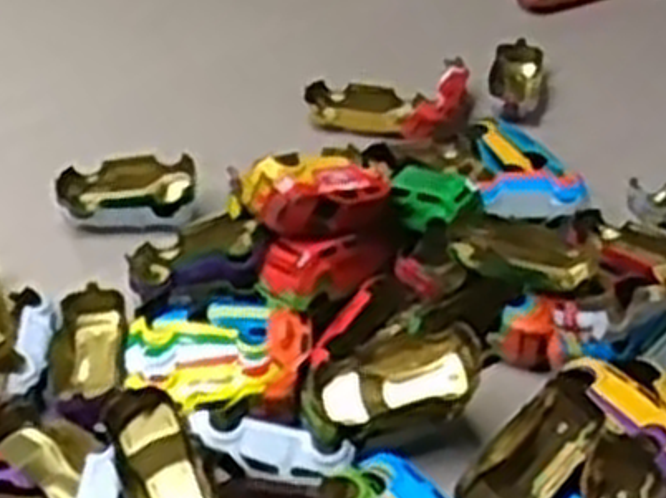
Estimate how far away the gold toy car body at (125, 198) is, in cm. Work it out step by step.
Edges: (55, 195), (195, 191)
Physical size: about 6.7 cm
Apparent size = sqrt((195 - 55)^2 + (195 - 191)^2) = 140 px
Focal length: about 1300 px
Depth = focal length * physical size / apparent size = 1300 * 6.7 / 140 = 62.2 cm
